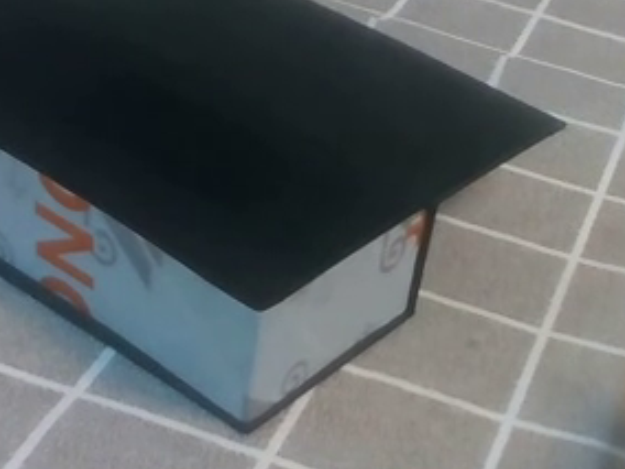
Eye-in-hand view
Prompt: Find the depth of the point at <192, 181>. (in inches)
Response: 14

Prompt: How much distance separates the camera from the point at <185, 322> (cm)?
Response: 33

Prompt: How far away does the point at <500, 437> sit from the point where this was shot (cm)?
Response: 34

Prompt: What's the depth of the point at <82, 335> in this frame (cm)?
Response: 36

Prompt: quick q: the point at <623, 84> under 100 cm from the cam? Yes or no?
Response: Yes.

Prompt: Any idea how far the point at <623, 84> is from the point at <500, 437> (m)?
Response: 0.22

